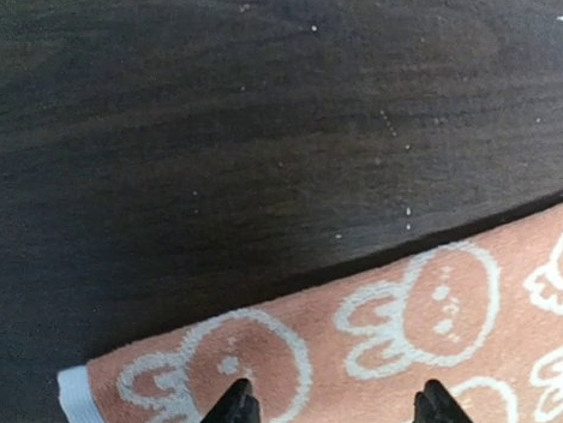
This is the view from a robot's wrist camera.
> left or right of the gripper, the towel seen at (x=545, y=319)?
Confirmed: right.
